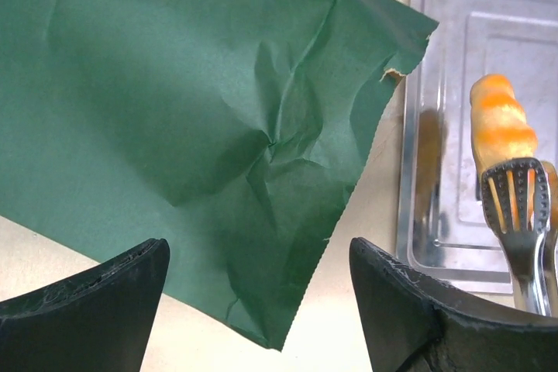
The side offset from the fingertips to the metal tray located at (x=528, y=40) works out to 27.6 cm right.
